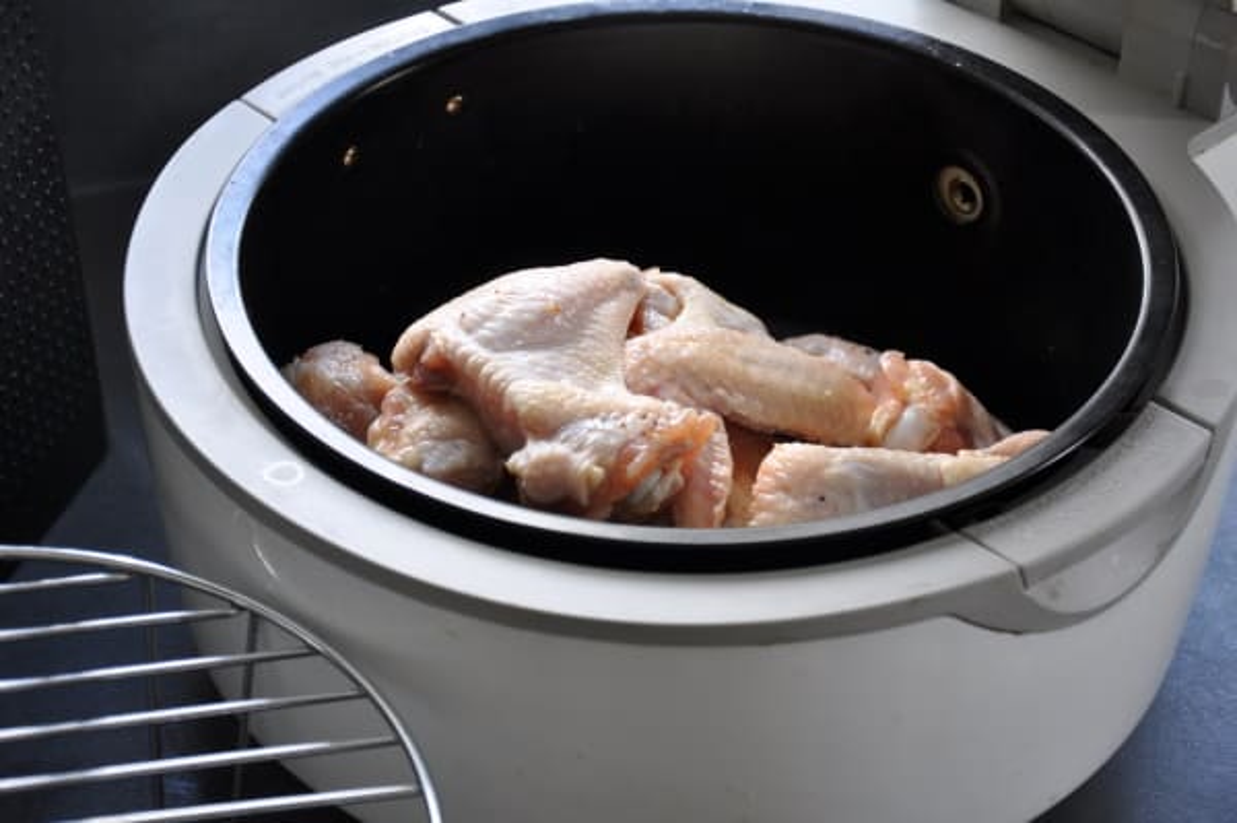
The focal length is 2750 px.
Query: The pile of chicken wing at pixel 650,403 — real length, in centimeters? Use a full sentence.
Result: Lengthwise, the pile of chicken wing at pixel 650,403 comes in at around 21.5 centimeters.
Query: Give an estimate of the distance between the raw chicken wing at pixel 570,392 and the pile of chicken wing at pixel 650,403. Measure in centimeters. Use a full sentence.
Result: The actual distance between the raw chicken wing at pixel 570,392 and the pile of chicken wing at pixel 650,403 is close to 2.2 centimeters.
